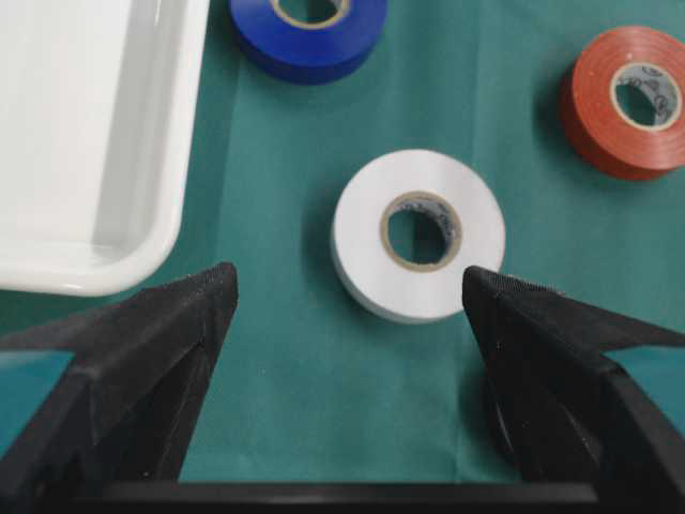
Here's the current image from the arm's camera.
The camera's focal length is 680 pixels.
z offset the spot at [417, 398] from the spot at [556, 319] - 18 cm
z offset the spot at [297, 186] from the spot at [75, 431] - 22 cm
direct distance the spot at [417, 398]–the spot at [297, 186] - 11 cm
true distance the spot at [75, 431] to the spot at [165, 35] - 25 cm
